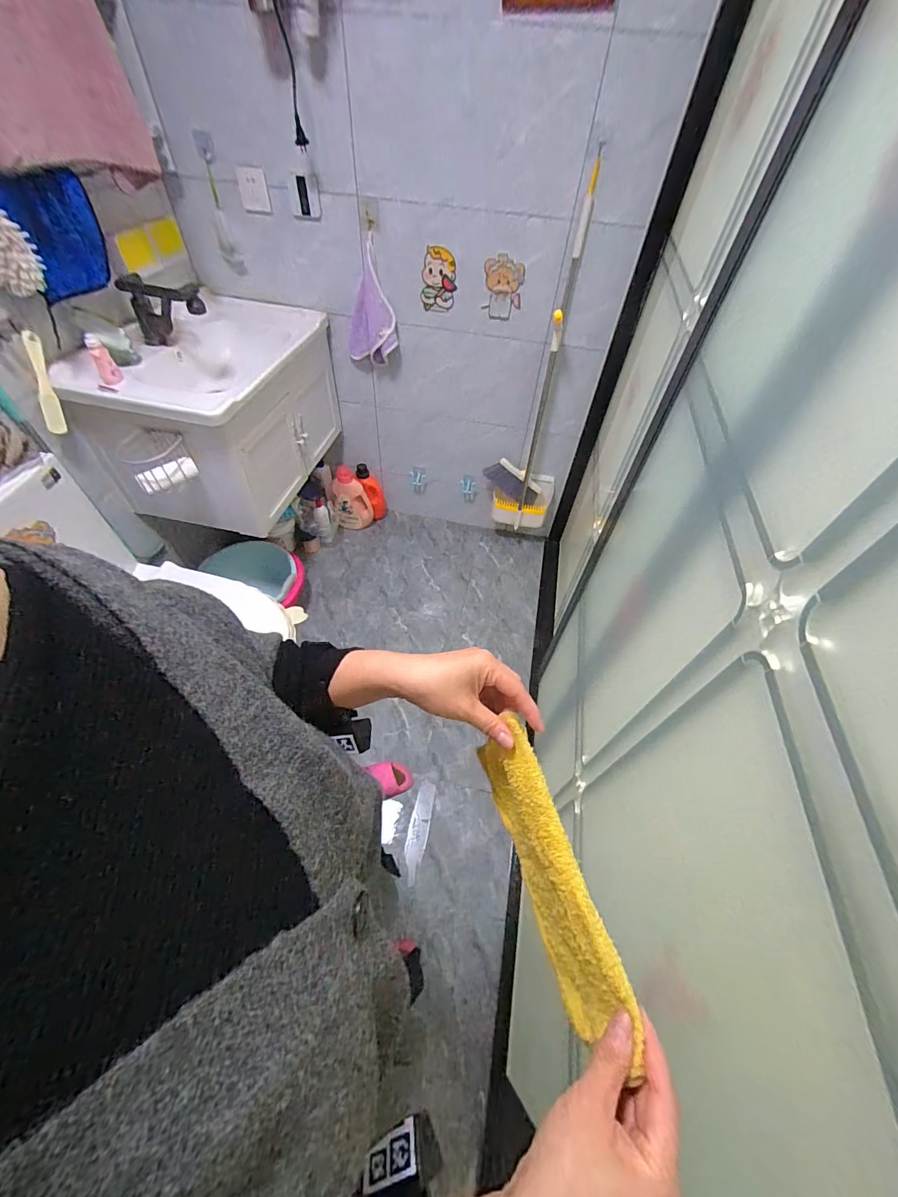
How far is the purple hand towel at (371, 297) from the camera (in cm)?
128.8
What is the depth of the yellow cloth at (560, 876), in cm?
36.1
